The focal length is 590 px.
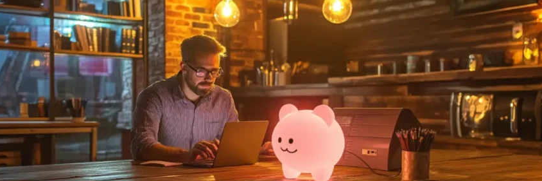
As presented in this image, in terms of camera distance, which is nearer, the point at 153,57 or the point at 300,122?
the point at 300,122

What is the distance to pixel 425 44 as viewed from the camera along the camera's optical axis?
561 cm

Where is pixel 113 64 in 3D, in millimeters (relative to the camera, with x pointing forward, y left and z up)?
(6311, 1685, 283)

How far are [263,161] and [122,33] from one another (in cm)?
394

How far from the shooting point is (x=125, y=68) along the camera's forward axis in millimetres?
6228

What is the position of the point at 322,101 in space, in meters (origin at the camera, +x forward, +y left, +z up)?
(5.33, -0.46, -0.10)

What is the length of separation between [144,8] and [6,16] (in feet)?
4.21

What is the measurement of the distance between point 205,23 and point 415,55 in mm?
2134

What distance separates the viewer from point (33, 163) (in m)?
4.85

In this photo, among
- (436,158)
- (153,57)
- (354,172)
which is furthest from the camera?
(153,57)

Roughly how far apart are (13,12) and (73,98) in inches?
36.2

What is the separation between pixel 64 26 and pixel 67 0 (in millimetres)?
266

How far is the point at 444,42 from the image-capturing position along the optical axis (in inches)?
214

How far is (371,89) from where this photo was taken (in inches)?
185

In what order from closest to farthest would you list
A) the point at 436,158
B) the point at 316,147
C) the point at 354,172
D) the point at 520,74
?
the point at 316,147, the point at 354,172, the point at 436,158, the point at 520,74

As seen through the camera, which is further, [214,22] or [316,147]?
[214,22]

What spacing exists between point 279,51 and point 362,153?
4.25 meters

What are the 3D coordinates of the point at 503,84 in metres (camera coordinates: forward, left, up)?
(4.00, -1.58, 0.04)

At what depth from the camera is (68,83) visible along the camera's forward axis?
599 centimetres

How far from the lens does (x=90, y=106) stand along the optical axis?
20.1 feet

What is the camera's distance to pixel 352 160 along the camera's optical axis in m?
2.06

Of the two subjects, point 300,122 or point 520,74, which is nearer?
point 300,122

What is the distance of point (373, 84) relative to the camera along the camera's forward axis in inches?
184
